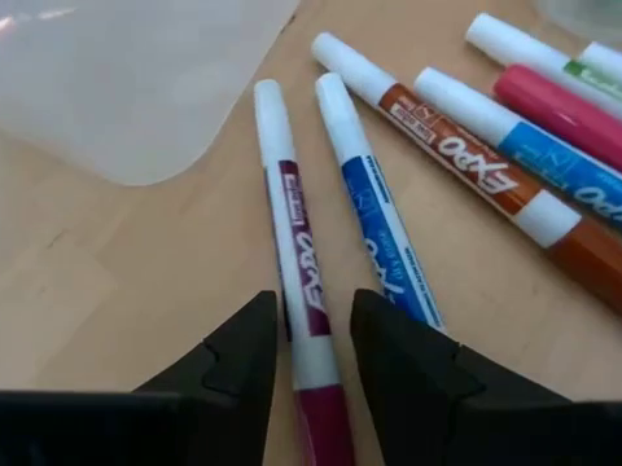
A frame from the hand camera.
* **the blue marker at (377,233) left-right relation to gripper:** right
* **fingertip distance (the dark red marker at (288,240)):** 0.7 inches
